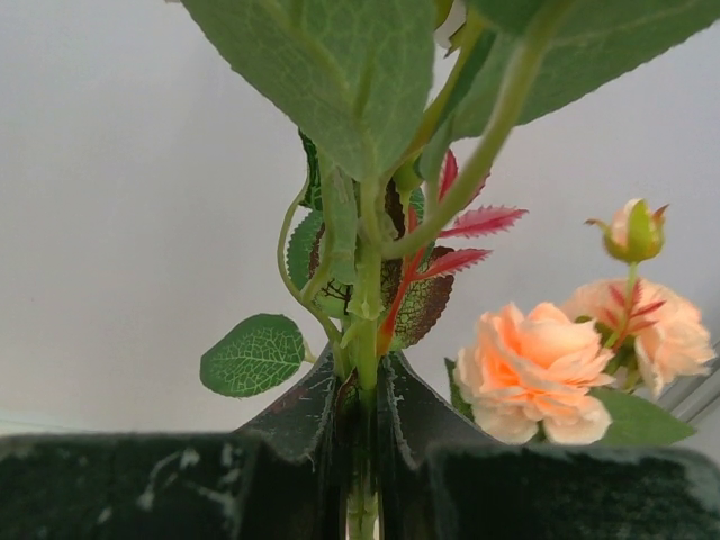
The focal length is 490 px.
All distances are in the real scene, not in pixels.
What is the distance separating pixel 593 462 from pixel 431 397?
0.06m

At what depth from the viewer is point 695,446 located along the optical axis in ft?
1.60

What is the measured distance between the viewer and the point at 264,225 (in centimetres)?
38.9

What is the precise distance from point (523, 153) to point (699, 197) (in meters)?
0.15

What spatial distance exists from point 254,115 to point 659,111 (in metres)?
0.28

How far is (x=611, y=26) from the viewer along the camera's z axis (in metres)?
0.06

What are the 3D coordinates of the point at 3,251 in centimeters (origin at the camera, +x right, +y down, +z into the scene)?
(-29.2, -1.5, 40.7)

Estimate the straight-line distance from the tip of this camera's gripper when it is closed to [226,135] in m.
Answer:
0.24

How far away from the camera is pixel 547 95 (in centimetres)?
7.4

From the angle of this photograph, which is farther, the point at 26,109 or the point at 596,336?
the point at 26,109

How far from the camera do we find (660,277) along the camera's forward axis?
1.365 ft

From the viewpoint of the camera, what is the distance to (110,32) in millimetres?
302

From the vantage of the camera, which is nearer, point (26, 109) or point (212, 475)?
point (212, 475)

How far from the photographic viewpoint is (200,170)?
360mm

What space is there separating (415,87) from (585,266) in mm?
384

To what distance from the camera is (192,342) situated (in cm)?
47.2

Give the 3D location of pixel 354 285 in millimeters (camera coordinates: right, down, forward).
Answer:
(-1, 4, 114)

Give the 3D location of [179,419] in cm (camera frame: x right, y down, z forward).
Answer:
(-20.1, 16.6, 54.7)

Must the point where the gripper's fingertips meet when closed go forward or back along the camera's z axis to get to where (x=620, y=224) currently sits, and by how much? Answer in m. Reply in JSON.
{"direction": "forward", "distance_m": 0.090}

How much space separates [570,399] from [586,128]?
212 mm

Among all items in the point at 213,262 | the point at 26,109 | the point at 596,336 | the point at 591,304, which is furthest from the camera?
the point at 213,262

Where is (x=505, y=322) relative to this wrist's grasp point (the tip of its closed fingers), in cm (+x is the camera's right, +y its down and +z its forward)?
(6.9, 0.4, 8.5)

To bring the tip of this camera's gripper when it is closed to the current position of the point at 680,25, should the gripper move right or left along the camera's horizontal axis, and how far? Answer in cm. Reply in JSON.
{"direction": "right", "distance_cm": 4.1}

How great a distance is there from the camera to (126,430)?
22.02 inches

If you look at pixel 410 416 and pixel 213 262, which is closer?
pixel 410 416

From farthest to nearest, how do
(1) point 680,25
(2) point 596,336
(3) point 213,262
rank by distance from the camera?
(3) point 213,262 → (2) point 596,336 → (1) point 680,25

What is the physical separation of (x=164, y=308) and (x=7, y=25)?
0.774 feet
